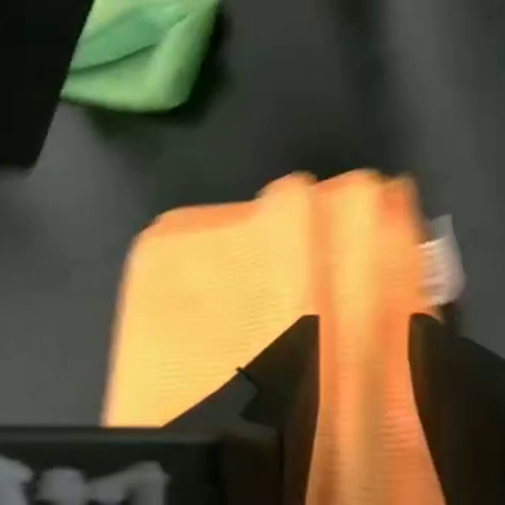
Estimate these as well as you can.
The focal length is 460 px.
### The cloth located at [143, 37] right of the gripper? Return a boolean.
false

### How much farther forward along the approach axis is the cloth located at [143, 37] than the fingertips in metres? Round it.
0.18

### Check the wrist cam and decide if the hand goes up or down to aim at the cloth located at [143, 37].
up

